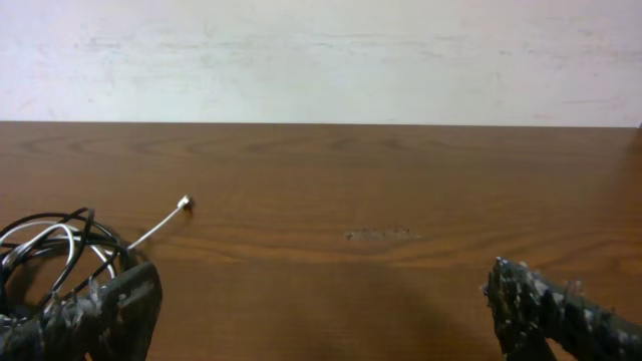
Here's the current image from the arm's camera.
**Question:** In terms of distance from the camera, does the spot at (563, 103) exceed the spot at (357, 239)? Yes or no?
**Answer:** Yes

**Question:** I want the depth gap: how far behind the spot at (521, 239) is the spot at (355, 125)? Answer in a sentence.
**Answer:** The spot at (355, 125) is 257 millimetres farther back.

**Question:** Checking: how far is the spot at (109, 236) from my camera right now? Tell me briefly.
**Answer:** Maybe 332 millimetres.

**Question:** Give me the depth of the spot at (139, 43). Tell me briefly.
**Answer:** Close to 553 millimetres.

**Question:** Distance of the spot at (194, 175) from the lens? Answer in a sentence.
**Answer:** It's about 461 millimetres away.

